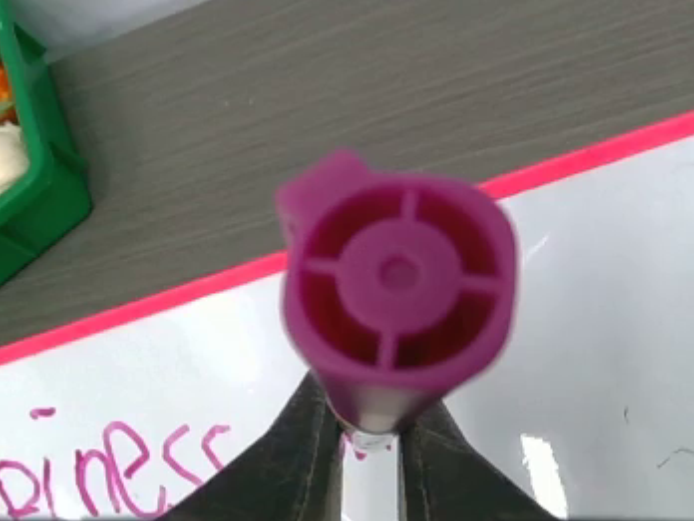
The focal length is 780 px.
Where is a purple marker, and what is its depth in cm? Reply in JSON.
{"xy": [397, 296], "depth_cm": 5.2}
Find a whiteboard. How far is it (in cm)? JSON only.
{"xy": [691, 372], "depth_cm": 19.7}
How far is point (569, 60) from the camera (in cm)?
42.5
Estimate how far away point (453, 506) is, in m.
0.084
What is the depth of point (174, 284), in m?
0.491
